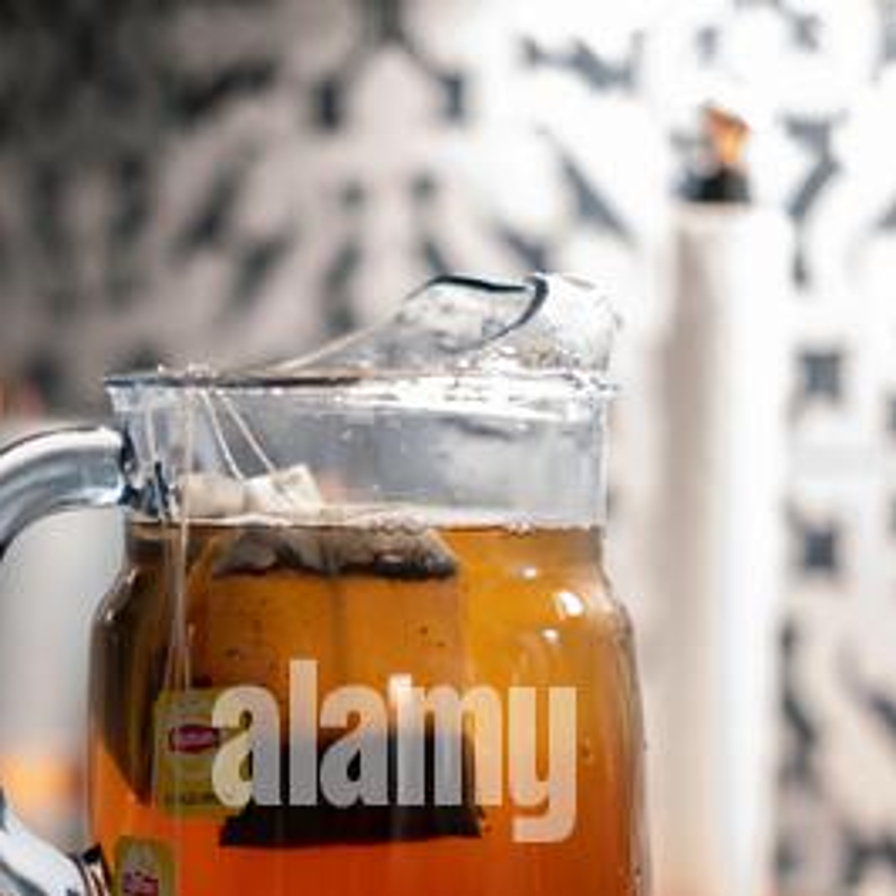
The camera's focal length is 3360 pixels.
Input: I'm curious how long the tea bag paper label at <186, 752> is.
[A] 40 mm
[B] 27 mm
Output: B
Input: Planning a pinch grasp on the tea bag at <348, 645>: how wide is it?
[A] 86 mm
[B] 56 mm
Output: B
Input: depth of the glass pitcher
[A] 734 mm
[B] 1103 mm
Output: A
